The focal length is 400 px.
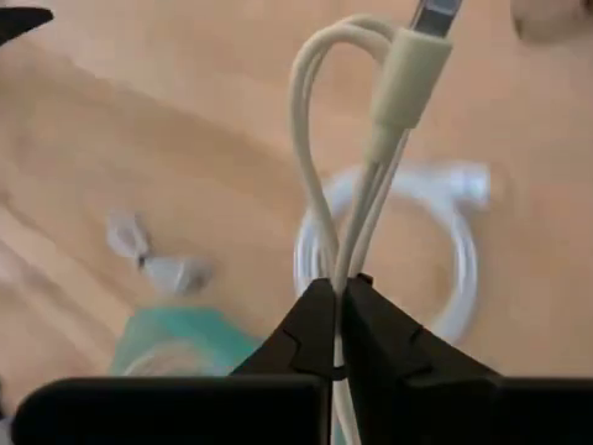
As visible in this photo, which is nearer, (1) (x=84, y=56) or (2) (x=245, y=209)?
(2) (x=245, y=209)

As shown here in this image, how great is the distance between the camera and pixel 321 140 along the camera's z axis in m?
0.306

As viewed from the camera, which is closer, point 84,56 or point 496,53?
point 496,53

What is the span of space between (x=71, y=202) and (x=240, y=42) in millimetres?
267

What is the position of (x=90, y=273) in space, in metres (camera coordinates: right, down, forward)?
(-0.223, 0.056, 0.429)

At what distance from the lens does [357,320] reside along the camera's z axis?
8.0 centimetres

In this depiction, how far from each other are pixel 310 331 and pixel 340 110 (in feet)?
0.830

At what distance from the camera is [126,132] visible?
0.409 m

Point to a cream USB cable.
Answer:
(323, 85)

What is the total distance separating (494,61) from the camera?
253 millimetres

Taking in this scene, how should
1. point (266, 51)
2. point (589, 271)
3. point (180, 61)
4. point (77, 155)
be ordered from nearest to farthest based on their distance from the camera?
point (589, 271) → point (266, 51) → point (180, 61) → point (77, 155)

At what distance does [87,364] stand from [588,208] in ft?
1.543

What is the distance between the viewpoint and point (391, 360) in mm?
62

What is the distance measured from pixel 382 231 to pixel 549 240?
0.101m

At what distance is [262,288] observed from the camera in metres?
0.326

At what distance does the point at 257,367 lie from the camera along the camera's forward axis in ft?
0.196

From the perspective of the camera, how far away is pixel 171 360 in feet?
1.070

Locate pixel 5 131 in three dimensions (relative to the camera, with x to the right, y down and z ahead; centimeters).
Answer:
(-38.5, -12.0, 52.0)
